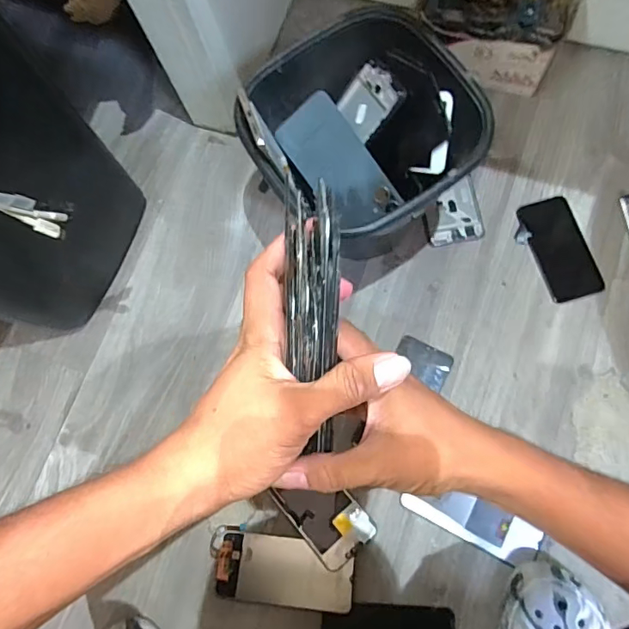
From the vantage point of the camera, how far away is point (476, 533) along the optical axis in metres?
0.555

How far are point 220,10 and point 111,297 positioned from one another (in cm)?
38.2

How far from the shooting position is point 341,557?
55.4 centimetres

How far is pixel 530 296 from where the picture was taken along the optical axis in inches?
24.43

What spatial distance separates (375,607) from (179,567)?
0.232m

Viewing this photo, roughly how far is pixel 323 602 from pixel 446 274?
42.2 centimetres

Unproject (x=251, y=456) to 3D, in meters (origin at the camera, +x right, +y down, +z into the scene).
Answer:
(-0.030, 0.068, 0.232)

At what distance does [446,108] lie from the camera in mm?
469

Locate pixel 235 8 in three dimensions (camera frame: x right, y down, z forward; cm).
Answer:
(-9.7, -37.2, 58.6)

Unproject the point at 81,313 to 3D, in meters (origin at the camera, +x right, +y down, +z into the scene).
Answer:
(-0.300, -0.002, 0.621)

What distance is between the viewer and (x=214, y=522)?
0.575 meters

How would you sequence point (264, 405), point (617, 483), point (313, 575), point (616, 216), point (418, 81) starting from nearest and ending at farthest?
point (264, 405) < point (617, 483) < point (418, 81) < point (313, 575) < point (616, 216)

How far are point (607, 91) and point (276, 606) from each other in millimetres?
805

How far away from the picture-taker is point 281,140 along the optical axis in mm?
540

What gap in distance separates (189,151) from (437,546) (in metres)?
0.620

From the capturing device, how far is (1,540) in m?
0.207

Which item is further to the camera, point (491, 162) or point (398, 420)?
point (491, 162)

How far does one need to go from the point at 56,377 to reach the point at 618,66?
2.916 feet

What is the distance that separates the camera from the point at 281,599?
0.551m

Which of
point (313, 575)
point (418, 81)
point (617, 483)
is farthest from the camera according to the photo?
point (313, 575)

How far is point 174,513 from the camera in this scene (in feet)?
0.767

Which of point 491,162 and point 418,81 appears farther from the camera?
point 491,162
